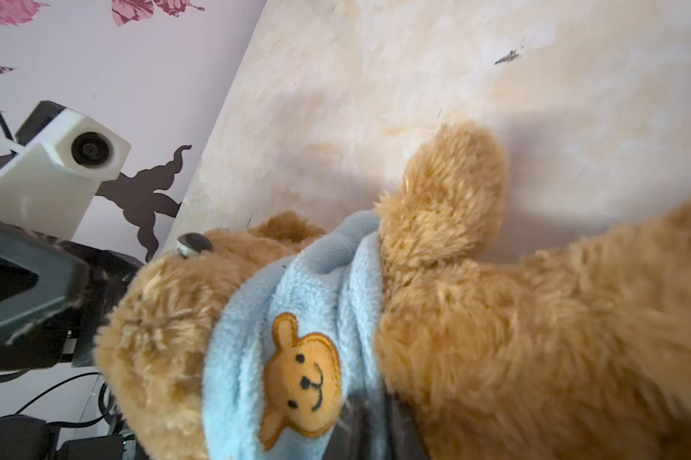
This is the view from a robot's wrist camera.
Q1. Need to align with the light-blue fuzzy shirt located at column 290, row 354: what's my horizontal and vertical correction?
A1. 25 mm to the left, 14 mm up

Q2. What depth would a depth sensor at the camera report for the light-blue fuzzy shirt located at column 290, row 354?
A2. about 94 mm

